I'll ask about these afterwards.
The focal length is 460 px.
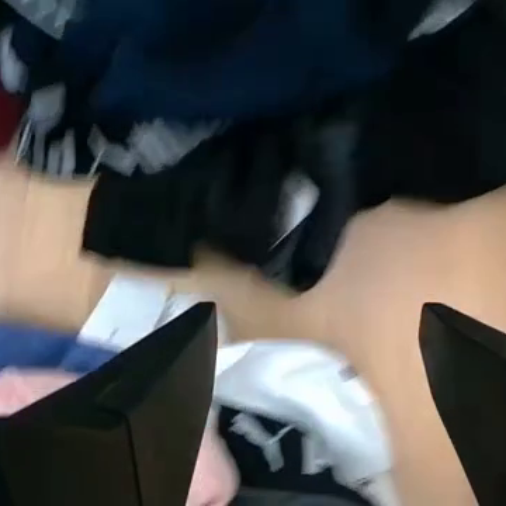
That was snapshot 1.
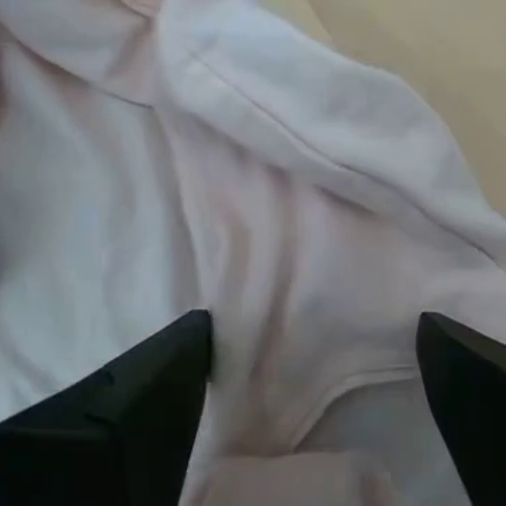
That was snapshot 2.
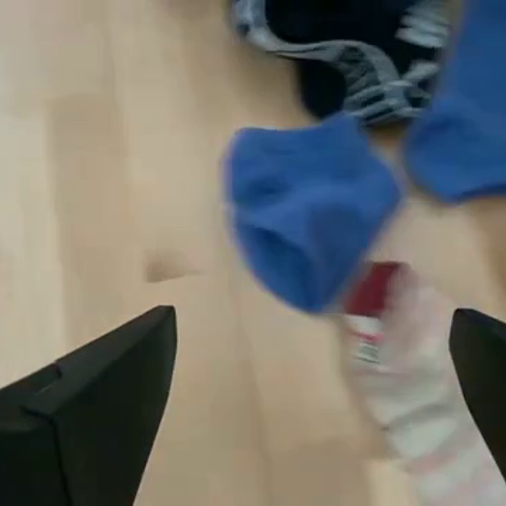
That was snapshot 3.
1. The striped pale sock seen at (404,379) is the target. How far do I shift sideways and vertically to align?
5.4 cm to the right / 8.4 cm down
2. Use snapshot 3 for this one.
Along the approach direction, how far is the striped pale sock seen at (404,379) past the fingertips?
9.6 cm
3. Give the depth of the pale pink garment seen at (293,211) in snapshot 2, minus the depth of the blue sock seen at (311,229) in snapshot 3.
-12.1 cm
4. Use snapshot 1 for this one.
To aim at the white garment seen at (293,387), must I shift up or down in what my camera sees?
down
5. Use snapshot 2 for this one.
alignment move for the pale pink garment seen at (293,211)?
0.6 cm to the left / 2.6 cm up
